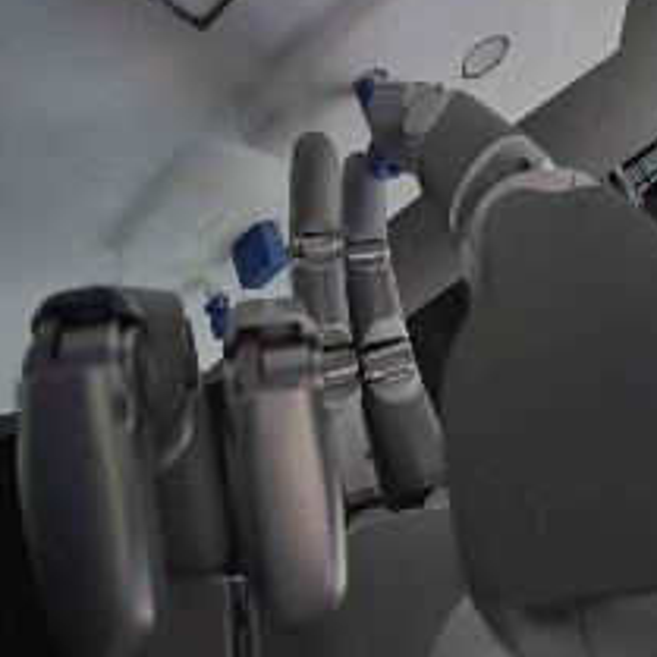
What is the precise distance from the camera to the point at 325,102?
13.4 cm

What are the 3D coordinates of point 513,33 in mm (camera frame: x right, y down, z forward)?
(68, -93, 134)

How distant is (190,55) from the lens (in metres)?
0.101

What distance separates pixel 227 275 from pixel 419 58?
0.423 feet

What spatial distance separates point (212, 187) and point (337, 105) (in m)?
0.051

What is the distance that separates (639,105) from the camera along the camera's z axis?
0.311 metres

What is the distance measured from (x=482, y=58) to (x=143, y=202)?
135mm

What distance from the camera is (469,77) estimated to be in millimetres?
151

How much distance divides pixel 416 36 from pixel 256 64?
2.03 inches

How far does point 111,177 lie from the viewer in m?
0.126

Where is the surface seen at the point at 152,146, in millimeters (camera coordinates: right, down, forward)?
(-57, -42, 124)

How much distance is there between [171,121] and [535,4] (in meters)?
0.133

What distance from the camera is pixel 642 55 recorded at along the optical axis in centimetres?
21.3

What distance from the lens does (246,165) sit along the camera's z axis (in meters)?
0.149

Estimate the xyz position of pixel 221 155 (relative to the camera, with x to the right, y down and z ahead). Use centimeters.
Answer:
(-3.8, -4.5, 14.0)

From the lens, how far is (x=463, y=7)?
11.3cm

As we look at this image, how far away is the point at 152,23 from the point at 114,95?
0.021m

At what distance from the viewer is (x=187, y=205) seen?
14.9 centimetres
